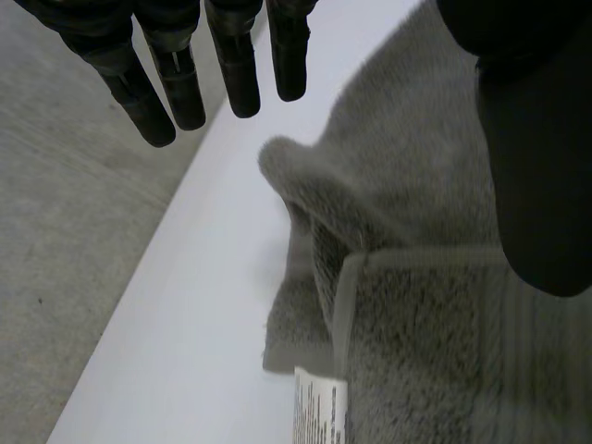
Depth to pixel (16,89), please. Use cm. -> 50.0 cm.
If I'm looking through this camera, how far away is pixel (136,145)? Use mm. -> 600 mm.
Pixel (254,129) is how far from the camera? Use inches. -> 20.5 in.
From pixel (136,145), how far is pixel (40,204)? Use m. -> 0.167 m.
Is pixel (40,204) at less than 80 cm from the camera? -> Yes.
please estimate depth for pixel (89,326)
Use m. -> 0.556 m.
